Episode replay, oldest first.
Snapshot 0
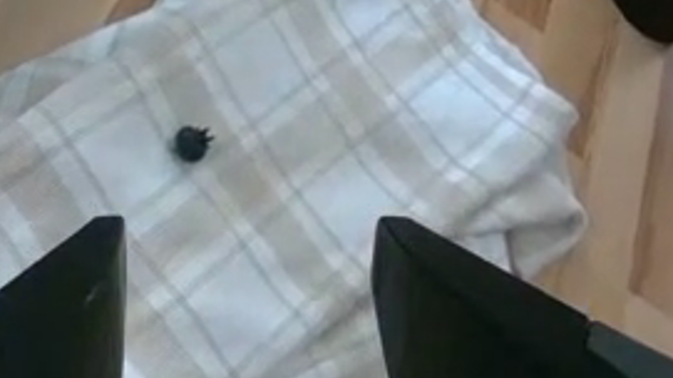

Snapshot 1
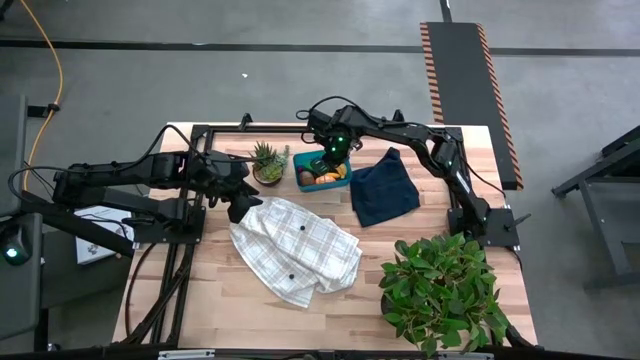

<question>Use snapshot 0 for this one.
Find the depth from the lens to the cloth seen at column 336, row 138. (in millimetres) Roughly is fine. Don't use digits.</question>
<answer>three hundred seventy-five millimetres</answer>
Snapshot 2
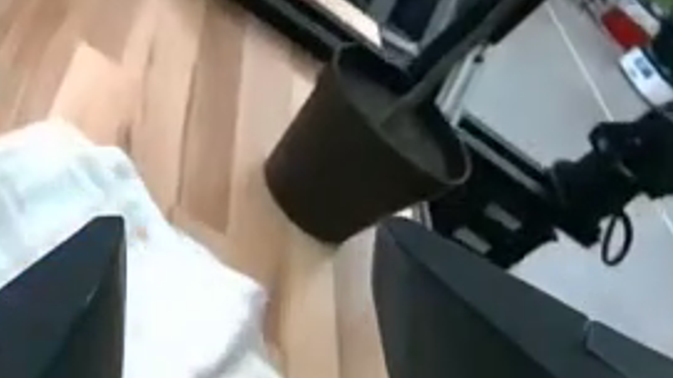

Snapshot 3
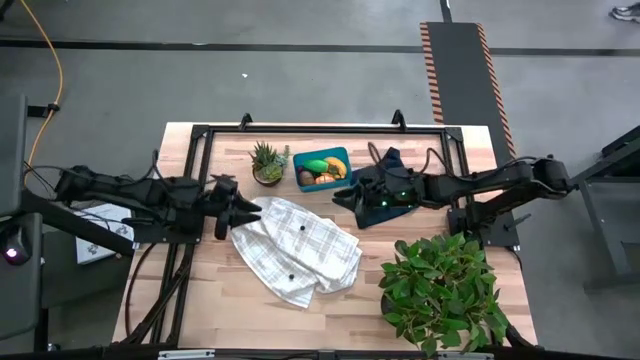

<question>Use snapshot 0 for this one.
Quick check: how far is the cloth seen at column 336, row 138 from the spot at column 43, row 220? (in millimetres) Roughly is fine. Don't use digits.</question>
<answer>one hundred forty-four millimetres</answer>
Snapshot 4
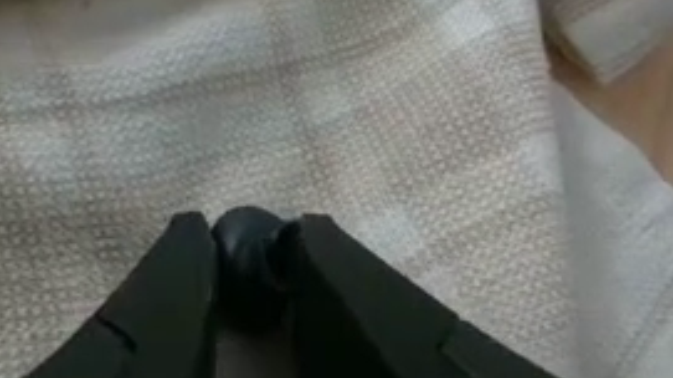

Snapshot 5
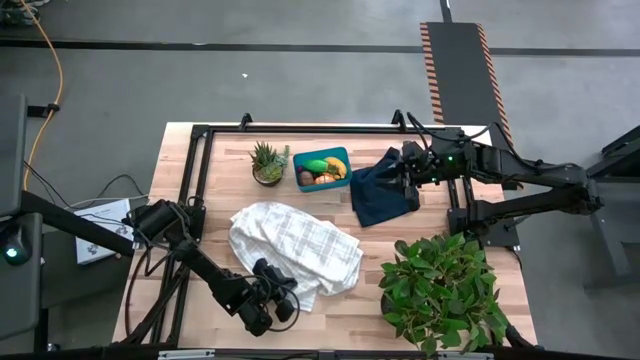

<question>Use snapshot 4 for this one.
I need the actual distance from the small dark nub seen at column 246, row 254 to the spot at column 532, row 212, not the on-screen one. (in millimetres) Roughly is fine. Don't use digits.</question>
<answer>forty-two millimetres</answer>
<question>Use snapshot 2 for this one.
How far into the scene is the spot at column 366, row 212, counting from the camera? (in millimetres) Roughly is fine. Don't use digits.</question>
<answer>five hundred fifty-six millimetres</answer>
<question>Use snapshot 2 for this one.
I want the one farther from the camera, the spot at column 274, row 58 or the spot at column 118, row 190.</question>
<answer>the spot at column 274, row 58</answer>
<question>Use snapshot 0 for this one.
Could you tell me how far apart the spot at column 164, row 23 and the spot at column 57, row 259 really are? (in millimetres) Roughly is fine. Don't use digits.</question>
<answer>two hundred sixty-two millimetres</answer>
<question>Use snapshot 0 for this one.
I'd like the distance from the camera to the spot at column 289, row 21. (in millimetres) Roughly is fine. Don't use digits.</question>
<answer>three hundred seventy millimetres</answer>
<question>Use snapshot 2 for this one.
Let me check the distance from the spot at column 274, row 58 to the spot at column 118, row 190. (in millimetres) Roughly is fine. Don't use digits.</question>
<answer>three hundred twenty-four millimetres</answer>
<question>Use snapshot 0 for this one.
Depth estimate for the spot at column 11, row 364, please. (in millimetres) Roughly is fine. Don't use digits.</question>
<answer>sixty-three millimetres</answer>
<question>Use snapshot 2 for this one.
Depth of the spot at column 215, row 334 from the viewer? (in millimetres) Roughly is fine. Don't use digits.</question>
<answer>three hundred ninety-eight millimetres</answer>
